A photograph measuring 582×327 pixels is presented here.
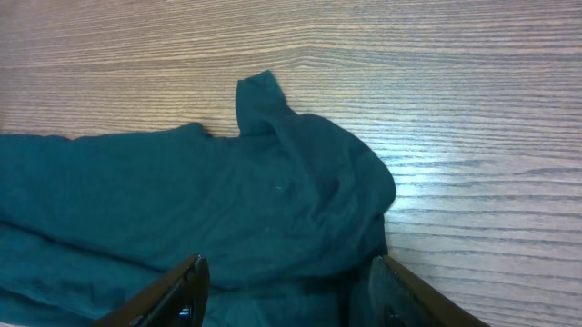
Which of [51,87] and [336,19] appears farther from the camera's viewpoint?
[51,87]

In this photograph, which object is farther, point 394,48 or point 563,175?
point 394,48

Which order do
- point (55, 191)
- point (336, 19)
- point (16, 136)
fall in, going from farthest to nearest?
point (16, 136)
point (55, 191)
point (336, 19)

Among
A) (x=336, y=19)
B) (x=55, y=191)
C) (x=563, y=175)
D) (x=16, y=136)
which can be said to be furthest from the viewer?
(x=16, y=136)

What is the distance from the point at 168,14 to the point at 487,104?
343 mm

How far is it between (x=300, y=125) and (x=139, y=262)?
206 millimetres

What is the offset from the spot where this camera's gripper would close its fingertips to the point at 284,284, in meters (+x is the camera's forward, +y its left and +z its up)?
(0.145, 0.003, -0.065)

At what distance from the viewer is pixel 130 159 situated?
1.035 feet

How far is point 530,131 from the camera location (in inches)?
8.55

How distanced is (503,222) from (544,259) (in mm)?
32

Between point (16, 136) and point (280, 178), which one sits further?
point (16, 136)

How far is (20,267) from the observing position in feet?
1.057

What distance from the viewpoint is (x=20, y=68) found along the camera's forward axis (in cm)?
40.1

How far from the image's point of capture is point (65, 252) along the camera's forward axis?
1.029 ft

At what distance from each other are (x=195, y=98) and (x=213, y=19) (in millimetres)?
93

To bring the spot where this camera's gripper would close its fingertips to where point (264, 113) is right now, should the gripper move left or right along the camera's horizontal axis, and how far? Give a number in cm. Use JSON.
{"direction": "left", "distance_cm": 2.1}

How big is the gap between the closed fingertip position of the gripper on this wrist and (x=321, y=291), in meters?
0.154

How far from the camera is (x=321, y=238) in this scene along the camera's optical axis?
240 mm

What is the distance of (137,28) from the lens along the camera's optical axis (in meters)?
0.354

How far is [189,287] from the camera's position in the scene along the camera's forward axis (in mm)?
78

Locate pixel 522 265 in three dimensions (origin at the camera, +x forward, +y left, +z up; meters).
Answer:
(0.202, -0.162, -0.072)

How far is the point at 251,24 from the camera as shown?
0.308m

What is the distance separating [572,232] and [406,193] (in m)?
0.107

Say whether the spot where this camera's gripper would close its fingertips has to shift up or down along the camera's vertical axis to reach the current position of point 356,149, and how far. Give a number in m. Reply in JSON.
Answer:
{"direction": "up", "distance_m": 0.046}

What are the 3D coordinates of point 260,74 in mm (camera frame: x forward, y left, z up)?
(289, 27, 86)

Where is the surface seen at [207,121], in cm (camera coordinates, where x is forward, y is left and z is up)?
(29.9, 8.1, 4.2)
